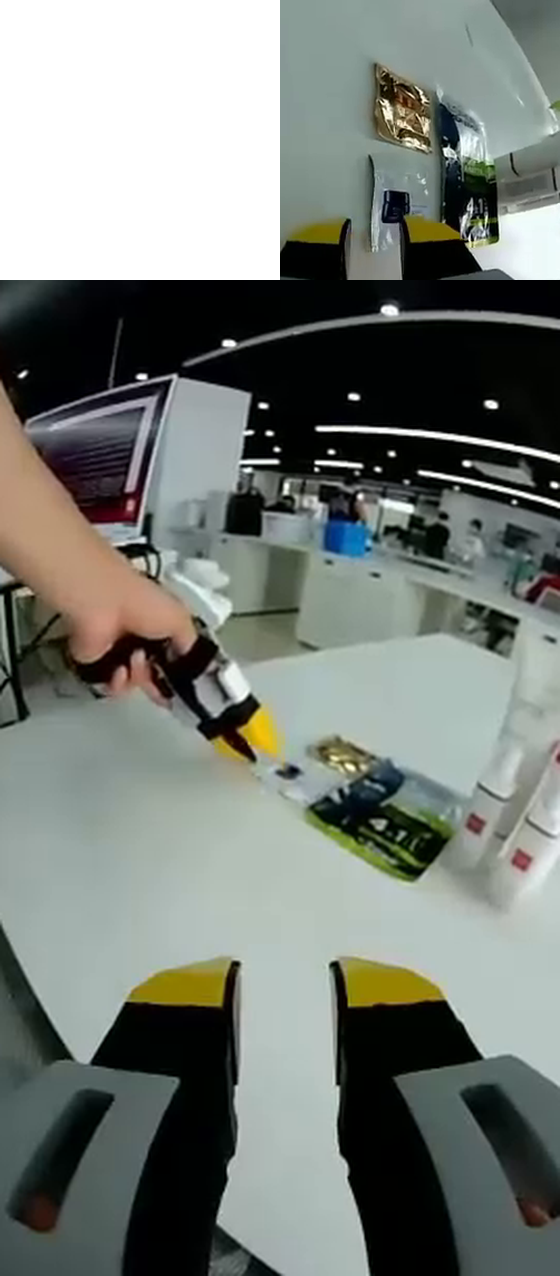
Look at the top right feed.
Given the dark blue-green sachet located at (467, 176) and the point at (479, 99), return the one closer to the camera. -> Closer: the dark blue-green sachet located at (467, 176)
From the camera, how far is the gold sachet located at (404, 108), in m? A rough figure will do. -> 0.18 m.
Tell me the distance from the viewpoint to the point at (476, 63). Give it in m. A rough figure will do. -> Somewhere near 0.37 m.
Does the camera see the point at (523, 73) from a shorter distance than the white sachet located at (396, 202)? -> No.
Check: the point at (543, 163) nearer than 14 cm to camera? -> No.
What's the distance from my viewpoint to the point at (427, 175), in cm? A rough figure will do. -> Somewhere near 19 cm.
